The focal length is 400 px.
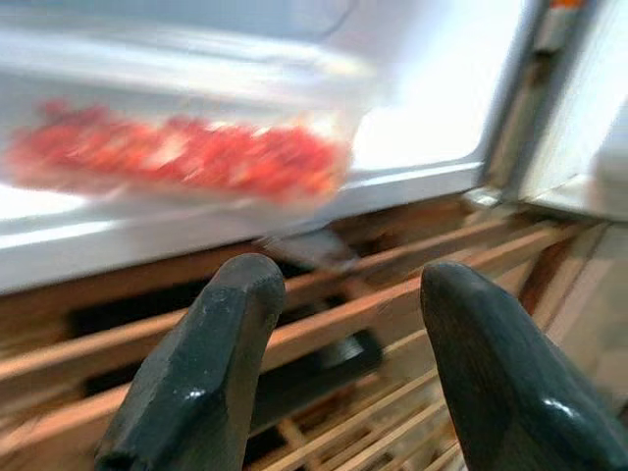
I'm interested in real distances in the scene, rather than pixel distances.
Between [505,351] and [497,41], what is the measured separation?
0.298m

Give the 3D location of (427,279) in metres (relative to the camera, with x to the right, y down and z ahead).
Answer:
(0.027, 0.011, 0.099)

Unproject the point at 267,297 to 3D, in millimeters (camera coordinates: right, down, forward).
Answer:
(-11, 13, 87)

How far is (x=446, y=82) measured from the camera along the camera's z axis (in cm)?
32.8

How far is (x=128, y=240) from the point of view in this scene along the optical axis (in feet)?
0.608

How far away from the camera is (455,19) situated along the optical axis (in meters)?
0.312

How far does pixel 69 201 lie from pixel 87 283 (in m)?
0.041

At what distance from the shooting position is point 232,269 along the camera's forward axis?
88mm

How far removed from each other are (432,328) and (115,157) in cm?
15.8

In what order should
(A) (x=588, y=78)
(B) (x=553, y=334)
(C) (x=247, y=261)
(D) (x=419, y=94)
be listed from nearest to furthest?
1. (C) (x=247, y=261)
2. (A) (x=588, y=78)
3. (D) (x=419, y=94)
4. (B) (x=553, y=334)

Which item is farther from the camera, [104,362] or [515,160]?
[515,160]

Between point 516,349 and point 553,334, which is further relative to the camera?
point 553,334

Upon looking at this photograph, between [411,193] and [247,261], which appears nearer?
[247,261]

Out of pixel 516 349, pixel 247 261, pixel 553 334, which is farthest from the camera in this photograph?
pixel 553 334

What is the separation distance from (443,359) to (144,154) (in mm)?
158

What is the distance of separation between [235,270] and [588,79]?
0.279 metres

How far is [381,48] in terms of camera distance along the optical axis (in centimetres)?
36.9

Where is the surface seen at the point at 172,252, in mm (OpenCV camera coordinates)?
(-73, 8, 199)

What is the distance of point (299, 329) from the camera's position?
0.610 ft

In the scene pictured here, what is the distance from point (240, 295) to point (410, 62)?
33.7 cm

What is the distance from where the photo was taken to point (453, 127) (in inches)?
12.64

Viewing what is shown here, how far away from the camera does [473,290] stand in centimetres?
7.7

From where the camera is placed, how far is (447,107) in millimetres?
327
